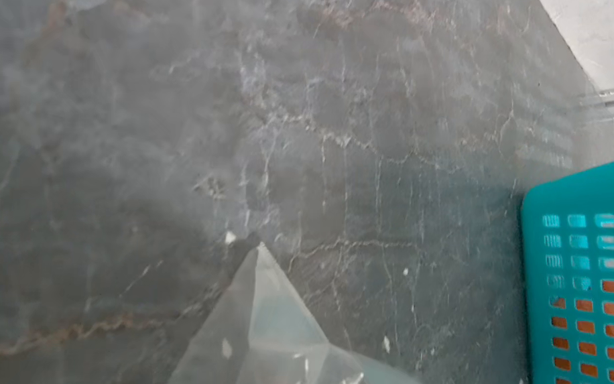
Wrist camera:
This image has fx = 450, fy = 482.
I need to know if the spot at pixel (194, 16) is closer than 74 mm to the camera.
no

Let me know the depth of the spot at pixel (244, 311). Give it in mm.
112 mm

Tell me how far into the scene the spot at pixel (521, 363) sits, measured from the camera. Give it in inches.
10.5 in

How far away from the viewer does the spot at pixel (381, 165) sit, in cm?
16.4 cm

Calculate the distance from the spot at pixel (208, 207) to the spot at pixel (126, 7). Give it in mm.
44 mm

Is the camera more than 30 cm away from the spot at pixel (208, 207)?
no

